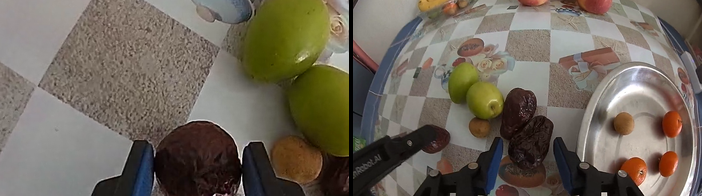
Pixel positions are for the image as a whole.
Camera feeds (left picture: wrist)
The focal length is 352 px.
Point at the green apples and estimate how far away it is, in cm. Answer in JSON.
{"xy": [284, 36], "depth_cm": 15.6}
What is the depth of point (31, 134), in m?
0.135
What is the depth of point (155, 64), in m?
0.162
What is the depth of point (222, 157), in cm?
11.9
